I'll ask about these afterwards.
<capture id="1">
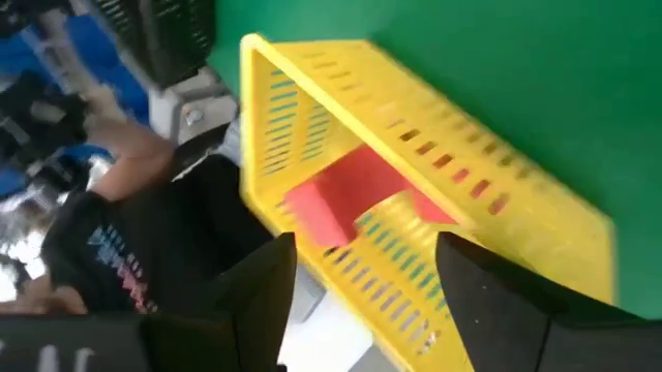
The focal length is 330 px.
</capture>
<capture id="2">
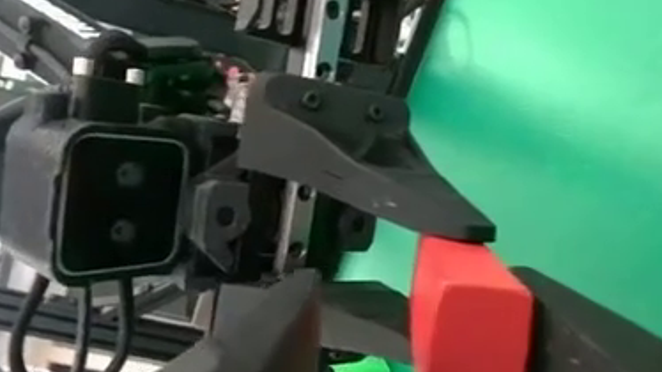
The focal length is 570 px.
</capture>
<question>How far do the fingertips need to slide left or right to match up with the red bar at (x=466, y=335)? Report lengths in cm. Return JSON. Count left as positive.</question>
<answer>{"left_cm": -0.7}</answer>
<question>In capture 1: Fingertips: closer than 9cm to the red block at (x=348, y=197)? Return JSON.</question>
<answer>{"value": true}</answer>
